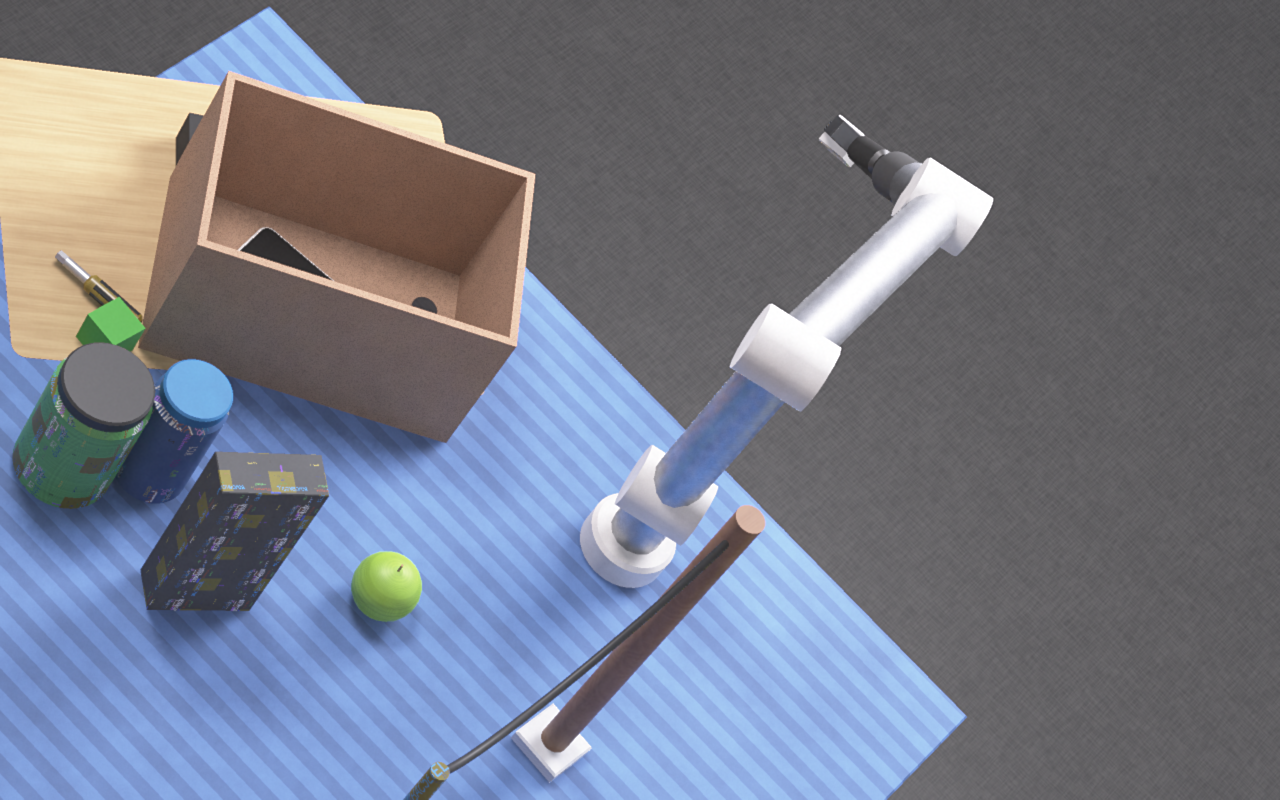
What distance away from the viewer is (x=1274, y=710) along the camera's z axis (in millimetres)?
4547

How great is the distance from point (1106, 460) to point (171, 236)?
1.870 meters

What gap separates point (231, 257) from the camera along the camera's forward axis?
9.851 ft

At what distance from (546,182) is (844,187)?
459mm

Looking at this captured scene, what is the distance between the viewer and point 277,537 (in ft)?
9.556

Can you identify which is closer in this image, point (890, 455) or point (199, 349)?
point (199, 349)

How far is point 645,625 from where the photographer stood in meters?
2.894

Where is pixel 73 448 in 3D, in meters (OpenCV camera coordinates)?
(-0.477, 0.041, 2.916)

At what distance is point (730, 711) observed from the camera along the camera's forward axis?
3.184 meters

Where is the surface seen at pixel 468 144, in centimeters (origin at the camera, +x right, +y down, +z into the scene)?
(-22.2, -33.0, 447.5)

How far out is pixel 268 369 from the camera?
10.277 ft

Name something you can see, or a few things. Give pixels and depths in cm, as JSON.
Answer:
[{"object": "block", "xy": [111, 326], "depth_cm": 307.2}, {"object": "jar", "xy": [84, 425], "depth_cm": 289.6}]

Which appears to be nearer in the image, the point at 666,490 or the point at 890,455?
the point at 666,490

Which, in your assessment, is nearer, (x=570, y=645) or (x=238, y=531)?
(x=238, y=531)

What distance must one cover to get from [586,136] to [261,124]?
1.445 m

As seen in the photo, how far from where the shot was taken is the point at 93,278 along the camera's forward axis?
3116mm

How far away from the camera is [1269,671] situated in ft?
15.027

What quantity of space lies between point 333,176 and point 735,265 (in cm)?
141.3
